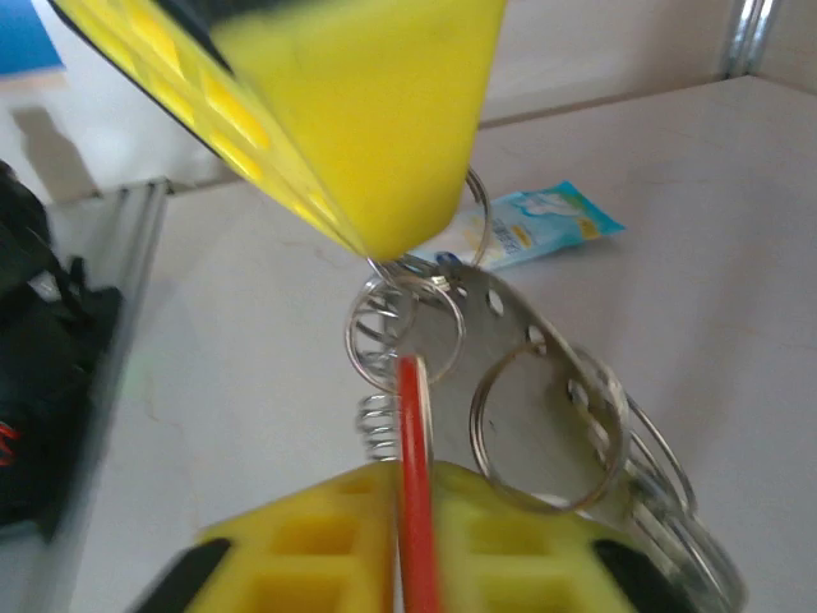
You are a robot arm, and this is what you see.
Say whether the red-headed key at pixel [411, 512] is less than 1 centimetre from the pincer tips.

Nope.

